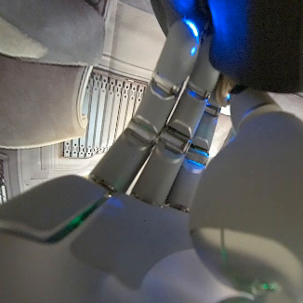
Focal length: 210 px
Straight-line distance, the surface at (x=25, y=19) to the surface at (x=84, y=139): 0.199 metres.
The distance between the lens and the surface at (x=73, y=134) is 0.471 metres.
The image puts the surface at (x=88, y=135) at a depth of 0.476 metres.
